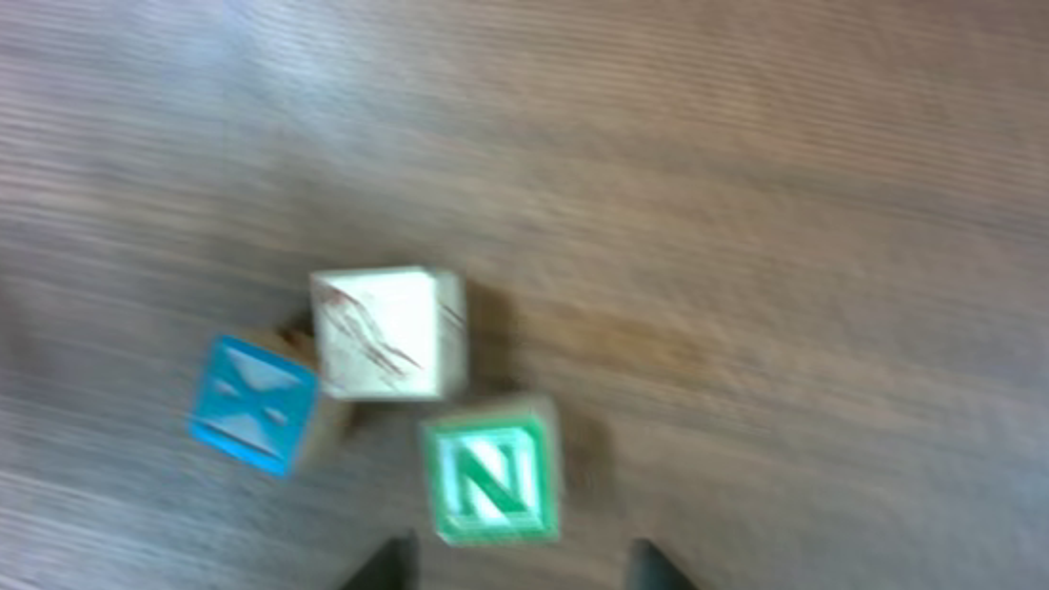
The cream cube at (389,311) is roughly 3.8 cm across.
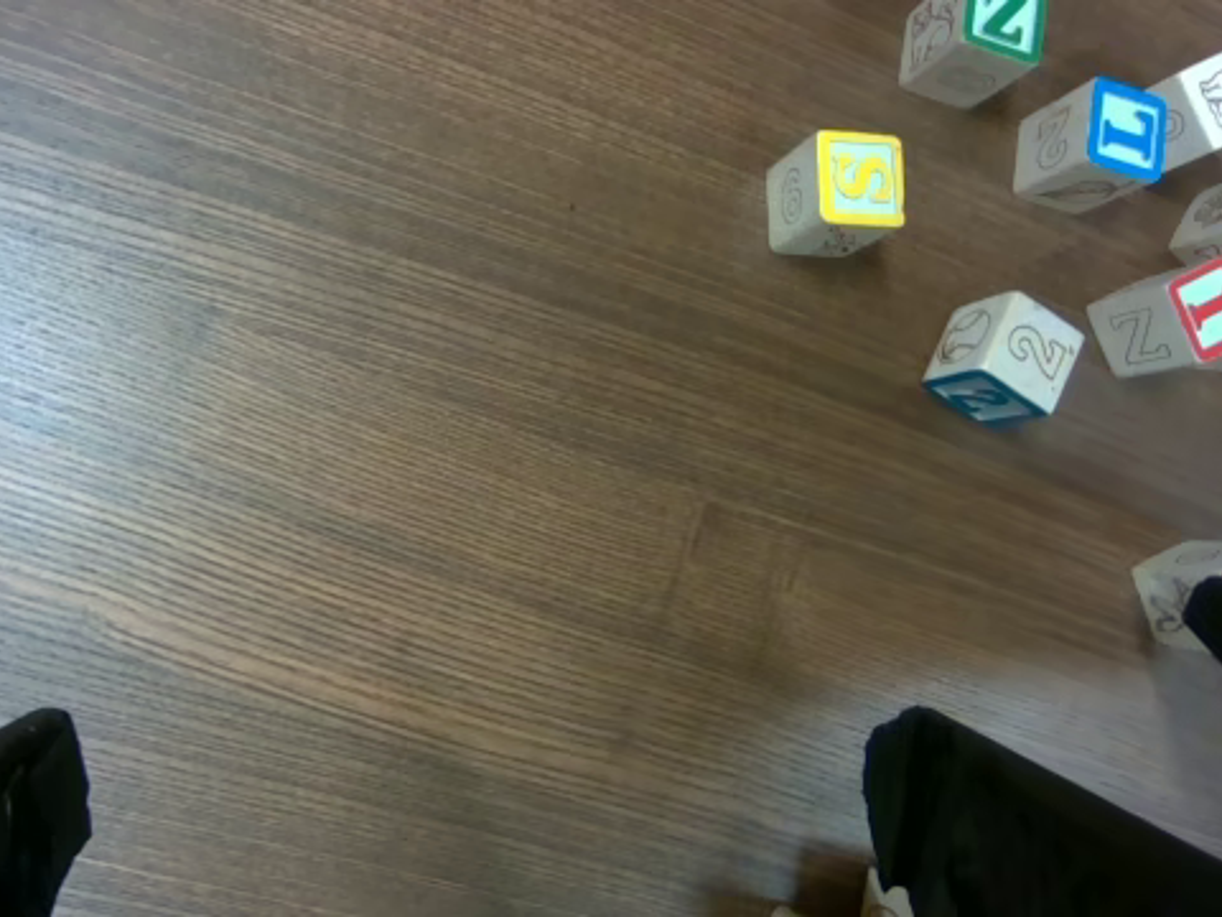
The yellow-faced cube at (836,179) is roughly 4.0 cm across.
